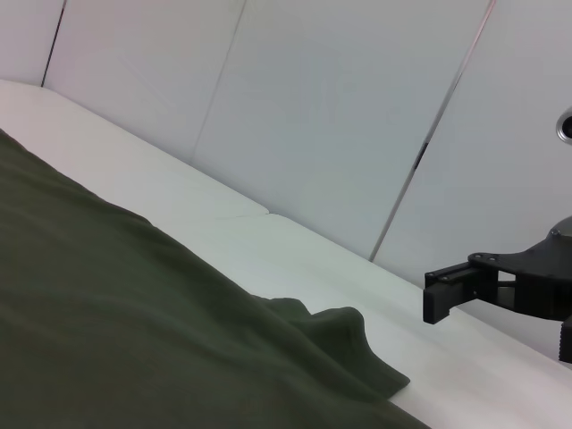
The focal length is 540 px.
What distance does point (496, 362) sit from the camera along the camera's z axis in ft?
2.155

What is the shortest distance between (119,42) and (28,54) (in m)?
0.184

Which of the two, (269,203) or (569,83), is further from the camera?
(269,203)

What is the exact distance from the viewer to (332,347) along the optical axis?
496mm

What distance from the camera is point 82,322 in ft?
1.299

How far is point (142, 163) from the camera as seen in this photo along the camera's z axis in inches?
35.11

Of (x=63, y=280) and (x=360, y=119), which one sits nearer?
(x=63, y=280)

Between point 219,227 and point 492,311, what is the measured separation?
415mm

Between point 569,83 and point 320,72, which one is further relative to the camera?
point 320,72

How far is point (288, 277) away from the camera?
2.158 feet

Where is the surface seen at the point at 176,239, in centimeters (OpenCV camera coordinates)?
(-11.2, 2.3, 58.8)

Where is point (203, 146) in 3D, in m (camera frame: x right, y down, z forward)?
(-0.141, -0.133, 1.004)

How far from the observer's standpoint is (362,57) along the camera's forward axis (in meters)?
0.852

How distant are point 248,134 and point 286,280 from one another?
0.389 metres

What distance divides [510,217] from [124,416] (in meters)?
0.627

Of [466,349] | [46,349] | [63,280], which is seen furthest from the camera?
[466,349]

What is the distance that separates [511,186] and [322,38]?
1.218ft

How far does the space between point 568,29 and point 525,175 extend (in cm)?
19.7

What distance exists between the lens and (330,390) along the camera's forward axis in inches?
17.17

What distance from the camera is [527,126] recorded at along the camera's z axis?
0.752 meters

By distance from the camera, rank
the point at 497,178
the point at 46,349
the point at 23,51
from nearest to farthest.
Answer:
the point at 46,349 → the point at 497,178 → the point at 23,51

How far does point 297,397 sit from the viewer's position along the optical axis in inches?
15.90

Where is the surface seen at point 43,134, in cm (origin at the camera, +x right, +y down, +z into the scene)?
(-35.1, -12.4, 81.5)
